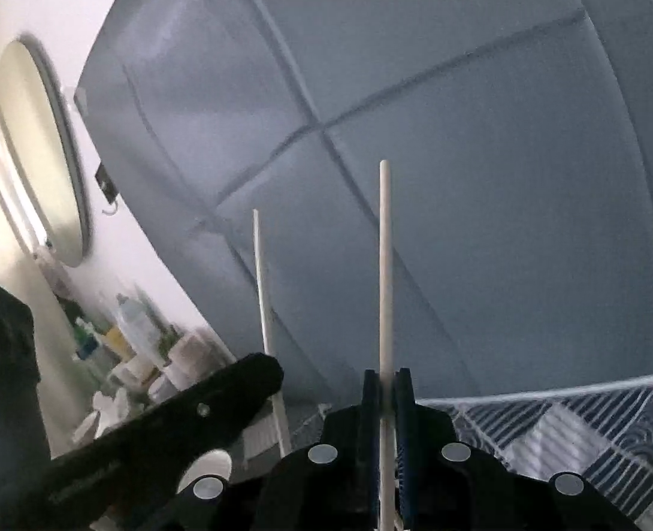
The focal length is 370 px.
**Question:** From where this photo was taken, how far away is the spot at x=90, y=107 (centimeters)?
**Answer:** roughly 44.3 centimeters

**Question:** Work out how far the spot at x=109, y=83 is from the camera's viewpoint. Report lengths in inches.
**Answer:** roughly 15.4 inches

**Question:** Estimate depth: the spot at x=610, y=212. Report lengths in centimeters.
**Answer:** roughly 19.0 centimeters

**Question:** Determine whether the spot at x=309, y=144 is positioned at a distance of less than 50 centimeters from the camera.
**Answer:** yes

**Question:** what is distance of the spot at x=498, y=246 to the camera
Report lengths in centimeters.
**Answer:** roughly 25.1 centimeters

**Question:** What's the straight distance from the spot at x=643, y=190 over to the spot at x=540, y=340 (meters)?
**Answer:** roughly 0.160 meters

